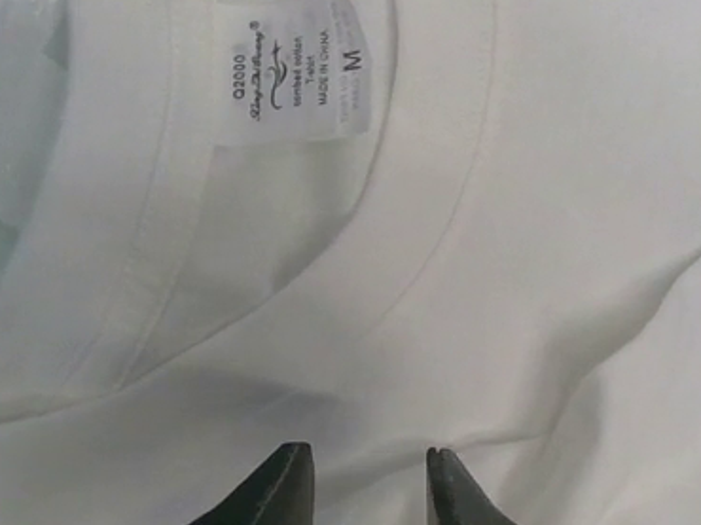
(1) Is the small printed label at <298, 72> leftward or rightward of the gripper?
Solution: left
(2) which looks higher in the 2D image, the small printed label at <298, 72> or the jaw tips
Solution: the small printed label at <298, 72>
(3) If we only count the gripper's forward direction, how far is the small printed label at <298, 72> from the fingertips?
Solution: approx. 6.1 centimeters
